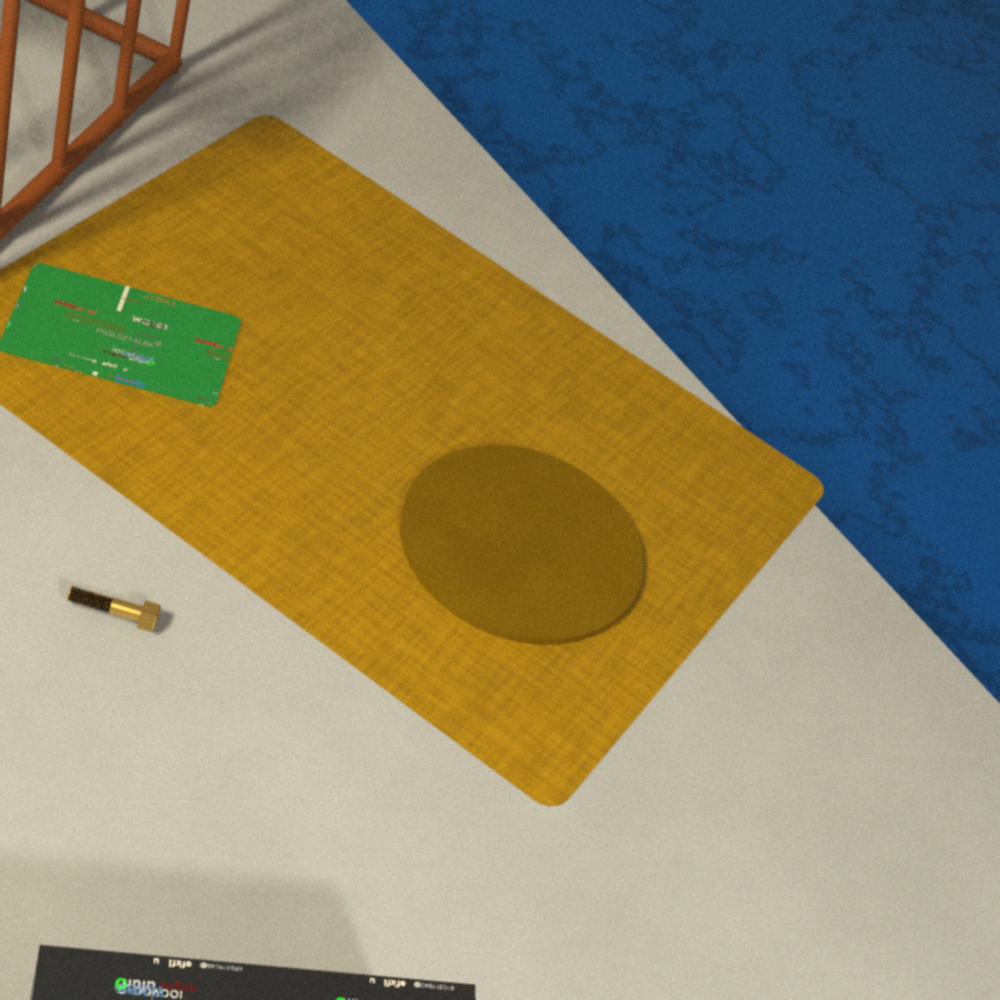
Estimate the camera's range to the coaster @ [521, 545].
Answer: 720 mm.
Depth to the bolt @ [118, 607], please.
Answer: 647 mm.
What depth does the camera see the card @ [121, 334] at?
Answer: 743 mm.
Find the real distance, not the image one, between the point at [362, 62] and the coaster @ [521, 545].
Answer: 306 mm.
